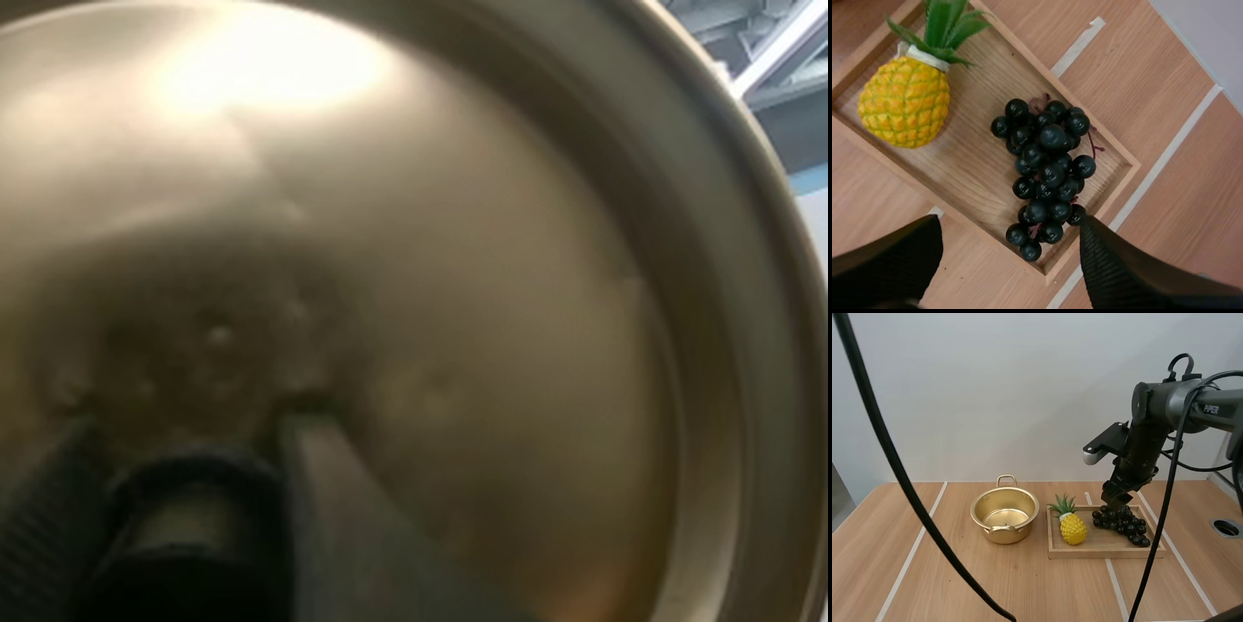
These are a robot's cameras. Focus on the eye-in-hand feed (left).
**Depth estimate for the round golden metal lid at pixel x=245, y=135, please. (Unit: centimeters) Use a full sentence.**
The camera sees the round golden metal lid at pixel x=245, y=135 at a depth of 13.3 centimeters.

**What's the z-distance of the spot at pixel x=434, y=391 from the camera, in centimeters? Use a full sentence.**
The estimated depth of the spot at pixel x=434, y=391 from the camera is 14.3 centimeters.

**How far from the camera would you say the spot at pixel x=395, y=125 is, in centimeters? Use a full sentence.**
The spot at pixel x=395, y=125 sits 13.6 centimeters from the camera.

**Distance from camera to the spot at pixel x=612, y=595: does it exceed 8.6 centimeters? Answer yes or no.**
Yes

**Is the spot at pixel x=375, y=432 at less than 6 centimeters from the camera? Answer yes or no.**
No

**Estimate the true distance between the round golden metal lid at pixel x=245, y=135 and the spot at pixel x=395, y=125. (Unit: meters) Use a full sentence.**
The spot at pixel x=395, y=125 lies at a distance from the round golden metal lid at pixel x=245, y=135 of about 0.020 meters.

